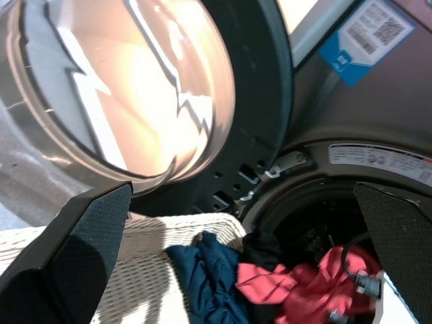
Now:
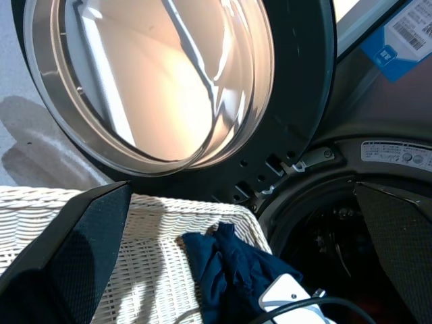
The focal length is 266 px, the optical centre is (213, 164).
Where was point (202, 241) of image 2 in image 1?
[185, 253]
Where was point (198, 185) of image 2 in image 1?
[179, 197]
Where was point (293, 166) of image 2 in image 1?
[266, 173]
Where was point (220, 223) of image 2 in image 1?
[203, 233]
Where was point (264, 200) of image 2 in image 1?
[245, 205]
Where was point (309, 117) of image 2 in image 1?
[273, 127]
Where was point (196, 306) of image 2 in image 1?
[186, 316]
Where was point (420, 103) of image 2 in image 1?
[378, 106]
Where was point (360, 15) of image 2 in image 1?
[315, 22]
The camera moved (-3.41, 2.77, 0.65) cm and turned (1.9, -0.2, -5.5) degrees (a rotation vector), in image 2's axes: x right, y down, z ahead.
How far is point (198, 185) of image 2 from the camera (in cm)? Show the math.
In image 1: (179, 197)
Lens distortion: small
Corrected for the turn = (179, 197) rotated by (-1.9, 0.2, 5.5) degrees = (176, 203)
Shift in x = 176 - 198 = -22 px
Pixels from centre = 176 - 213 = -37 px
Depth = (focal length · move right - pixels from centre · move ahead) / shift = (266 · (-3.41) - (-37) · 0.65) / (-22) = (-907.06 - (-24.05)) / (-22) = -883.01 / (-22) = 40.1 cm
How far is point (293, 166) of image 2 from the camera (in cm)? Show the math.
In image 1: (266, 173)
Lens distortion: small
Corrected for the turn = (266, 173) rotated by (-1.9, 0.2, 5.5) degrees = (266, 187)
Shift in x = 266 - 293 = -27 px
Pixels from centre = 266 - 213 = 53 px
Depth = (focal length · move right - pixels from centre · move ahead) / shift = (266 · (-3.41) - 53 · 0.65) / (-27) = (-907.06 - 34.45) / (-27) = -941.51 / (-27) = 34.9 cm
